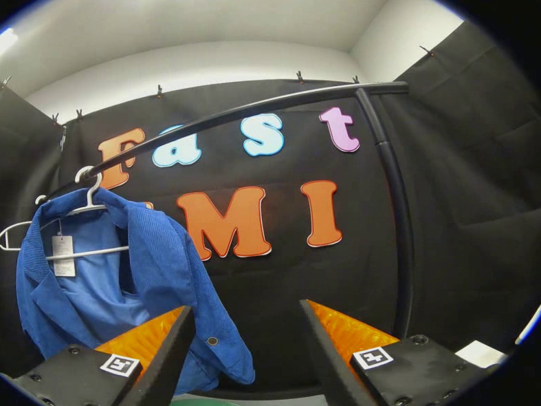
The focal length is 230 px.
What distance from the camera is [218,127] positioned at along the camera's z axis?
1029 mm

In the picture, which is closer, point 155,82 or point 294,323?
point 294,323

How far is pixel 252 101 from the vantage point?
1.105 m

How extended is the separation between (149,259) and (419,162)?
126.5cm

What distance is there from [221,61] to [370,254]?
1677mm

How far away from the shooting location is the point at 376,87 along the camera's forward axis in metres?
0.207

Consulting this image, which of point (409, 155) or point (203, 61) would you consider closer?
point (409, 155)

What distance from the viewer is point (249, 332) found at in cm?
86.2

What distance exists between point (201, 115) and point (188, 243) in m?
0.895

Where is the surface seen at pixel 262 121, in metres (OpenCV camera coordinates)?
(-0.031, -0.473, 1.061)

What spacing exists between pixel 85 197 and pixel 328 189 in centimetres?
92.3

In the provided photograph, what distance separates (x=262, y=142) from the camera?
1.026 meters

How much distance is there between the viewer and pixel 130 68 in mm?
1051

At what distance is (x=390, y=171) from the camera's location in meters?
0.193

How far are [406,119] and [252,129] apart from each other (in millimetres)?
881

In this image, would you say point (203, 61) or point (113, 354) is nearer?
point (113, 354)

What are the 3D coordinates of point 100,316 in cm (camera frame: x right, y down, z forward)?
(-34.3, 26.7, 29.5)

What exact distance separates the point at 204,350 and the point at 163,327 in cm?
45.4

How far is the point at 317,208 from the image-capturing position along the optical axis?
3.183 feet

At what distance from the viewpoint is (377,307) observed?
0.920 metres

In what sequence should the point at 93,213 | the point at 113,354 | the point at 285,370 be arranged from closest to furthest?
the point at 113,354 → the point at 93,213 → the point at 285,370

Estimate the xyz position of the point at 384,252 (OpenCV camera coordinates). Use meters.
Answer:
(0.571, 0.266, 0.960)

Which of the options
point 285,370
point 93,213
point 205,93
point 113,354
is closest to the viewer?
point 113,354
